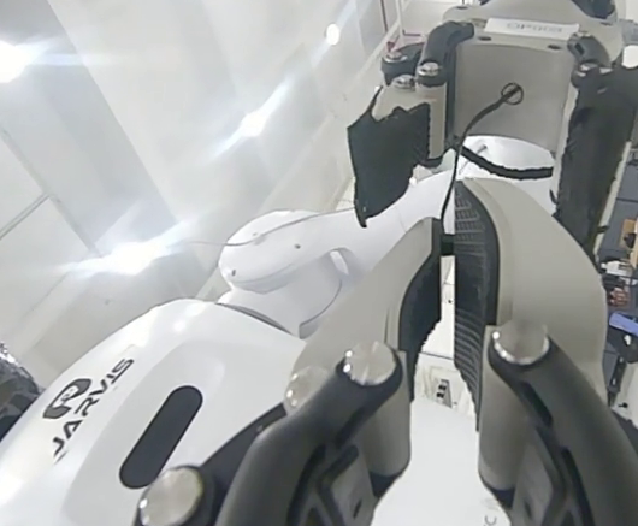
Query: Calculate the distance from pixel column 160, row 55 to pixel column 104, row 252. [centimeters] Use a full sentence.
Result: The Euclidean distance from pixel column 160, row 55 to pixel column 104, row 252 measures 185 cm.
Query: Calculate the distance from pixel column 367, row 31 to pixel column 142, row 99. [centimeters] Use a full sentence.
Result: The Euclidean distance from pixel column 367, row 31 to pixel column 142, row 99 measures 372 cm.
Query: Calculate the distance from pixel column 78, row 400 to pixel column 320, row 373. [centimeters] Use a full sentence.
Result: The Euclidean distance from pixel column 78, row 400 to pixel column 320, row 373 measures 38 cm.
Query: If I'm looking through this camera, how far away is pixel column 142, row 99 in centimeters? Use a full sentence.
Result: Seen from the camera, pixel column 142, row 99 lies at a depth of 516 cm.
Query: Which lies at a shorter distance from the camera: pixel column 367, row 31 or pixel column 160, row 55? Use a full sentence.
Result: Looking at pixel column 367, row 31 and pixel column 160, row 55, what sits nearer the lens is pixel column 160, row 55.
